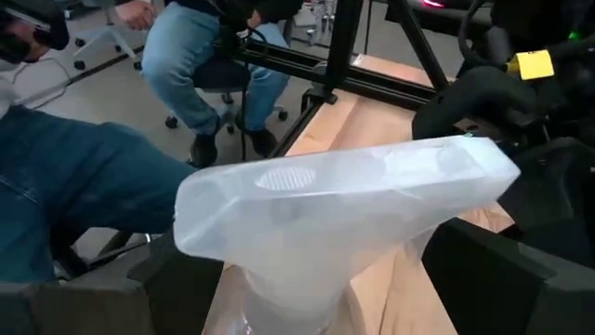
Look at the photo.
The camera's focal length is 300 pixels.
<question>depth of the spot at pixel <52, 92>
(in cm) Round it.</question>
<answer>Depth: 197 cm.</answer>
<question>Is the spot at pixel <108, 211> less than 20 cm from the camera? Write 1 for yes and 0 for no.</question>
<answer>0</answer>
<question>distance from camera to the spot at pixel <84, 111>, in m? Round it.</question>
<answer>About 1.85 m.</answer>
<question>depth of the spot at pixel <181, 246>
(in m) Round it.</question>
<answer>I'd estimate 0.07 m.</answer>
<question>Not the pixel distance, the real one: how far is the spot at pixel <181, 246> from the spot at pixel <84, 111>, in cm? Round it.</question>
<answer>Estimated: 223 cm.</answer>
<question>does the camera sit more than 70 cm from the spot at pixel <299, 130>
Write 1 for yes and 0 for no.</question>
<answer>0</answer>
